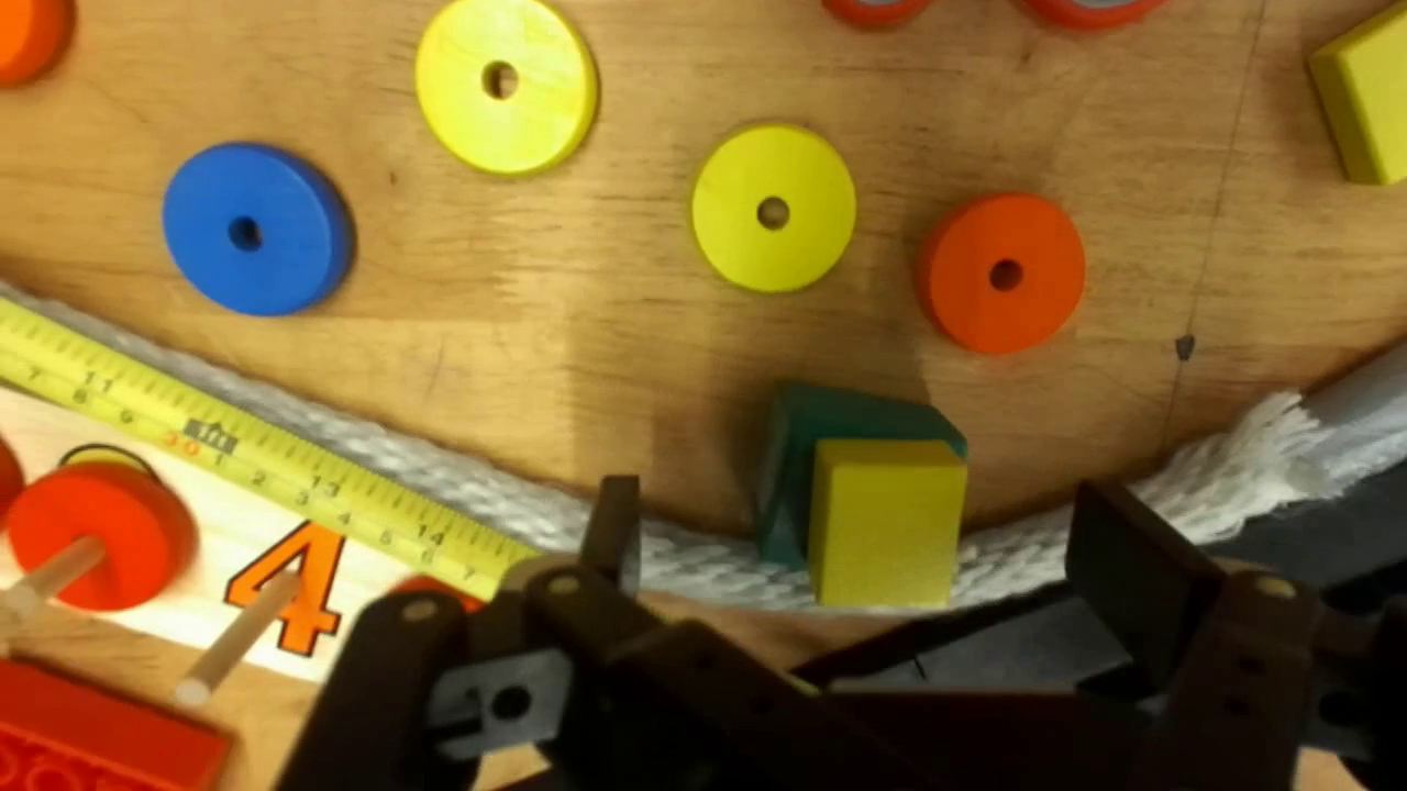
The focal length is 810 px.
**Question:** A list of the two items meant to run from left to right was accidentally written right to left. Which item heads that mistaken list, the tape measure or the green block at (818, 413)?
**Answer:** The green block.

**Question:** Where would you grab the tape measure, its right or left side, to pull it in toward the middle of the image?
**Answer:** Right.

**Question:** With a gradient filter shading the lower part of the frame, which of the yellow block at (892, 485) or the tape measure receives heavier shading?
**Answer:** The yellow block.

